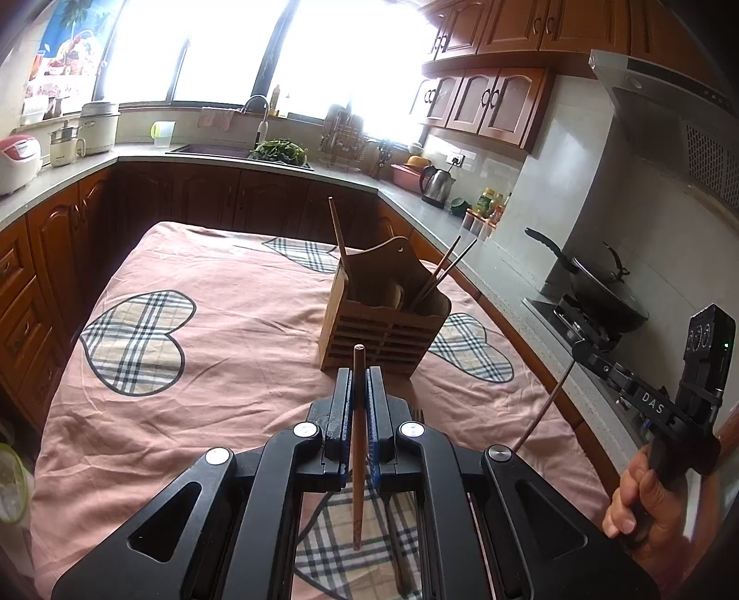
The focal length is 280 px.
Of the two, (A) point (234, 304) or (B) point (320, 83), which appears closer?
(A) point (234, 304)

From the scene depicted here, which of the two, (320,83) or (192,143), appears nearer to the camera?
(192,143)

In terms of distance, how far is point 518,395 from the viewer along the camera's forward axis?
44.5 cm

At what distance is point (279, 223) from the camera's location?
4.667 feet

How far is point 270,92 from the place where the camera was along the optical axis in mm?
1498

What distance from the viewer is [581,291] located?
63.3 cm

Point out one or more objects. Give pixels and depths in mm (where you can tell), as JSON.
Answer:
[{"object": "chopstick", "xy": [359, 443]}, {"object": "slatted wooden holder", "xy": [386, 323], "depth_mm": 355}, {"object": "fork", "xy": [418, 412]}]

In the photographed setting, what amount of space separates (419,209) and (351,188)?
0.370 meters

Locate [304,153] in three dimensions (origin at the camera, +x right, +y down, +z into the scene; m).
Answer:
(-0.293, -0.859, 1.457)

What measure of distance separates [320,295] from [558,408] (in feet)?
1.830

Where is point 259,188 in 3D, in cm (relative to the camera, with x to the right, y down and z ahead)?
(-47.7, -56.9, 127.6)

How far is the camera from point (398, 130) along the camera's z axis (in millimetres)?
1927

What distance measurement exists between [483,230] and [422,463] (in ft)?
4.350

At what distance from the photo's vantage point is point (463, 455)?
0.066m

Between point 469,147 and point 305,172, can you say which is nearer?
point 305,172

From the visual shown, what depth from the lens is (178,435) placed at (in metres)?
0.230

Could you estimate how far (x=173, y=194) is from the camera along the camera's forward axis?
45.14 inches

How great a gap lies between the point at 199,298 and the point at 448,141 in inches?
78.65
